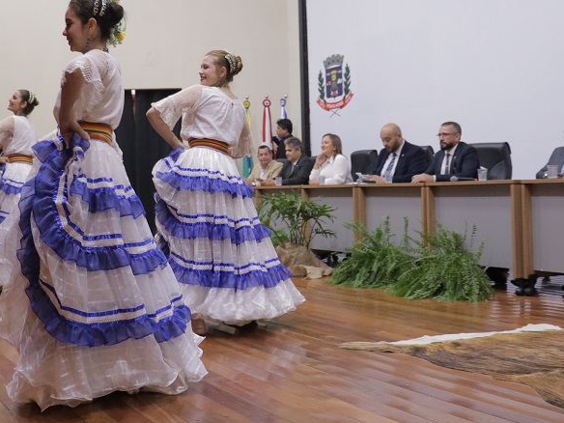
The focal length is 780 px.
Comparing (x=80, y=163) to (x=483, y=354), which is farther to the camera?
(x=483, y=354)

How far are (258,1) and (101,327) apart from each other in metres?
9.08

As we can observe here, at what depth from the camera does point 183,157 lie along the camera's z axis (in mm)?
3894

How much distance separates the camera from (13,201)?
18.2 ft

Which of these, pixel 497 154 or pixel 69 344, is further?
pixel 497 154

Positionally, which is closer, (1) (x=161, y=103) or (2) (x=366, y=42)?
(1) (x=161, y=103)

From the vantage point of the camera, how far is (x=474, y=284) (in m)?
5.40

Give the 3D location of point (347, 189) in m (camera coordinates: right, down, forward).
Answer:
(0.58, -0.20, 7.08)

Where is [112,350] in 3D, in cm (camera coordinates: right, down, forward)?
(-59, 48, 268)

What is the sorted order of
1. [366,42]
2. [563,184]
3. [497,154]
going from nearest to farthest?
1. [563,184]
2. [497,154]
3. [366,42]

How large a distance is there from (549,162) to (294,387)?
3970mm

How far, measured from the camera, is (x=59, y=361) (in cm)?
260

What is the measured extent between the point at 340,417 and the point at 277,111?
861 cm

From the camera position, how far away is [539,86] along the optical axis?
7.45 metres

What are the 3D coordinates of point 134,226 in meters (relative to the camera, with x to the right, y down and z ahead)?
(-0.53, 0.05, 2.76)

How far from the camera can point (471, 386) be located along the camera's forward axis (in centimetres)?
300

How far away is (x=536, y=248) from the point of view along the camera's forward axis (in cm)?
562

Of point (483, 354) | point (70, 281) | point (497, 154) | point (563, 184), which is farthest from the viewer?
point (497, 154)

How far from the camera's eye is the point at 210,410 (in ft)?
8.60

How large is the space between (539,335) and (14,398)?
2582mm

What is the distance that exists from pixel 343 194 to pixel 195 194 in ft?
11.3

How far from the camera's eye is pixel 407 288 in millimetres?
5655

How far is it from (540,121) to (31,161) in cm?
465
